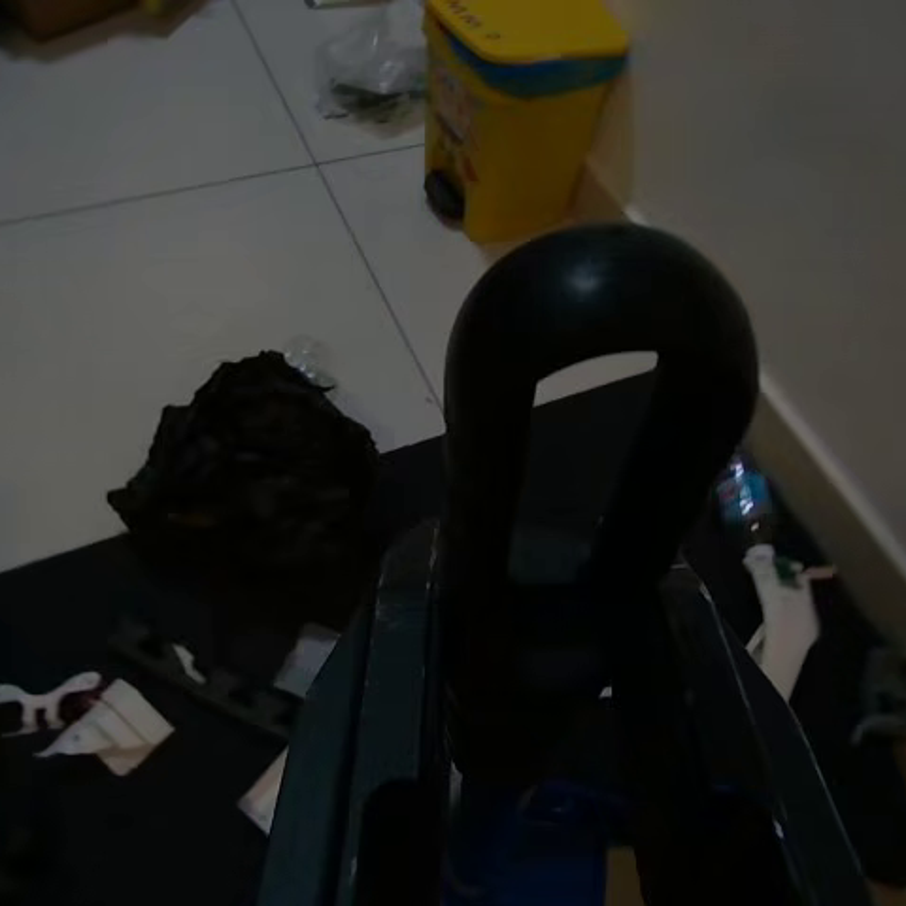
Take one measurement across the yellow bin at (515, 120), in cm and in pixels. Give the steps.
Real span ≈ 21.7 cm
Edge pixels: (427, 120), (595, 120)
Span in the image = 595 - 427 = 168 px
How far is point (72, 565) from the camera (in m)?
0.717
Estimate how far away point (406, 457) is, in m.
0.824
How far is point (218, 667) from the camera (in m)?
0.667
